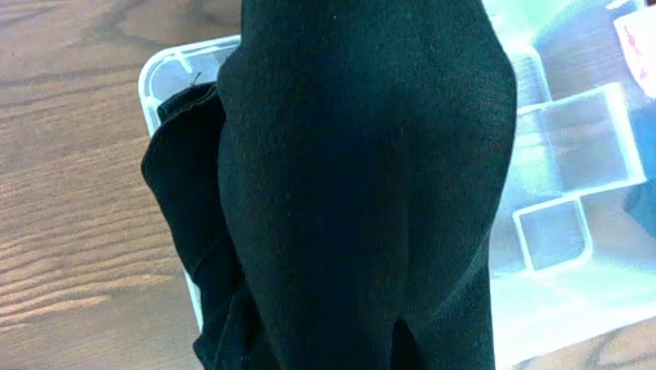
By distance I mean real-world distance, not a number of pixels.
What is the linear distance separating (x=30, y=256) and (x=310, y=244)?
1.443ft

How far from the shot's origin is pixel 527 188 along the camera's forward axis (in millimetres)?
434

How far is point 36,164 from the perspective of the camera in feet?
1.40

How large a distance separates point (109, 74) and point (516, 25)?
15.88 inches

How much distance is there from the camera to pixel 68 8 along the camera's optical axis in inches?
17.29

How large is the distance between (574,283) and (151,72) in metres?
0.44

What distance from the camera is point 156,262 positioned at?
421mm

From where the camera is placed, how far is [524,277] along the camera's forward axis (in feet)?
1.41

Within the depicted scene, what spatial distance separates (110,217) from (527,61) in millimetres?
456

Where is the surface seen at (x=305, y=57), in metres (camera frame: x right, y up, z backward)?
(-0.005, 0.026, -0.089)

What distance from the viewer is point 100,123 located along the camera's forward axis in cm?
43.0

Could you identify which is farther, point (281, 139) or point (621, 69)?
point (621, 69)

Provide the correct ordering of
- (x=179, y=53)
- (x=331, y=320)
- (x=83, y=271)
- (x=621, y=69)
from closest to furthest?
(x=331, y=320) → (x=179, y=53) → (x=621, y=69) → (x=83, y=271)

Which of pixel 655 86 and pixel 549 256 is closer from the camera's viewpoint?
pixel 655 86

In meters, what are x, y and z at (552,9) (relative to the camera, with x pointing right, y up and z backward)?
(0.204, 0.159, -0.368)

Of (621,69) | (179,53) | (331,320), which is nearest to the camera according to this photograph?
(331,320)

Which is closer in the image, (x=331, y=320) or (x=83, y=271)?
(x=331, y=320)

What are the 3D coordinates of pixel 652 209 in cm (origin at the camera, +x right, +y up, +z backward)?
(27.7, -2.1, -33.6)

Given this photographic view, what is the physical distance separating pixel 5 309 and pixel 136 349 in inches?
4.96

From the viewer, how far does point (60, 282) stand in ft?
1.37

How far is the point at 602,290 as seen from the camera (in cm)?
38.1

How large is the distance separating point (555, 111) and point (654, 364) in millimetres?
297

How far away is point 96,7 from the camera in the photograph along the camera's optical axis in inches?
17.33
